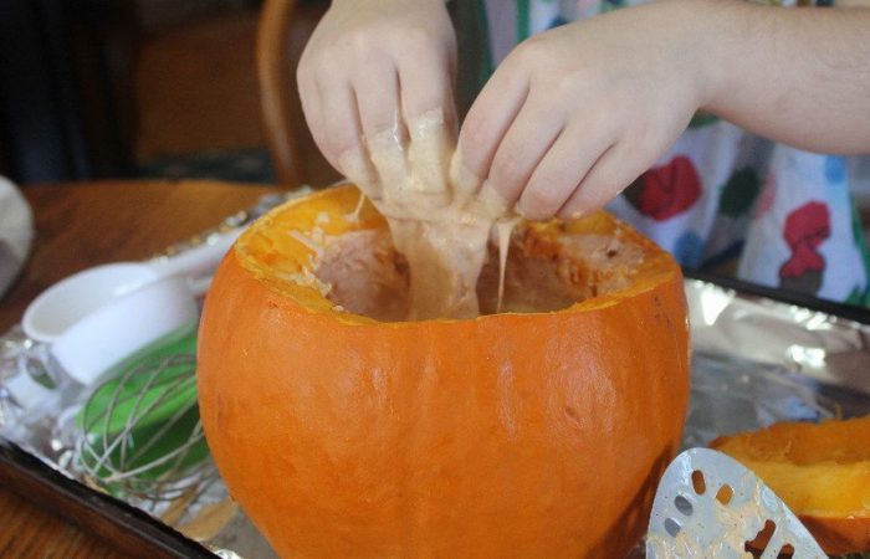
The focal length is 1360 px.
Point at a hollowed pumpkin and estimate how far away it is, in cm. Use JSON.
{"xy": [444, 391], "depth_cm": 54.2}
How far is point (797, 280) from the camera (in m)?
0.90
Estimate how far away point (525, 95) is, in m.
0.56
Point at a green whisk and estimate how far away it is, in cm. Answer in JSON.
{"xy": [148, 426], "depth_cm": 70.2}
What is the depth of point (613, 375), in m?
0.56
